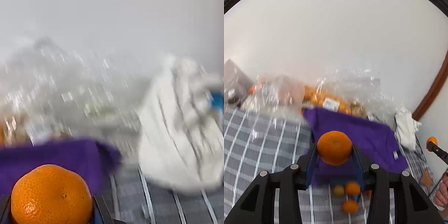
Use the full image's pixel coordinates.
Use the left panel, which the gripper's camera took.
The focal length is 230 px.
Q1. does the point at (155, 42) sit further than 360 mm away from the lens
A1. yes

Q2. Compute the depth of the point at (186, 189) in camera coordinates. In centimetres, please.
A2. I'd estimate 27.6 cm.

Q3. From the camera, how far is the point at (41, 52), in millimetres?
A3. Roughly 428 mm.

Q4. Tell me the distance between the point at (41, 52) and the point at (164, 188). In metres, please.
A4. About 0.336 m apart.

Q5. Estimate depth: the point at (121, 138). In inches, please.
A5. Maybe 15.5 in.

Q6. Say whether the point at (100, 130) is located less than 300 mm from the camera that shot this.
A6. no

